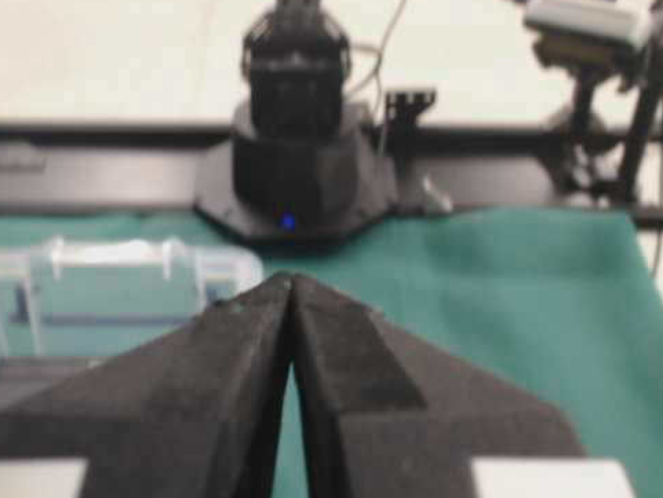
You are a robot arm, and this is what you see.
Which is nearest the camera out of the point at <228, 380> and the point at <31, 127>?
point at <228, 380>

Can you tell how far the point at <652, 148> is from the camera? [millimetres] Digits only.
980

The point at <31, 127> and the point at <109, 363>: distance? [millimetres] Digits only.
901

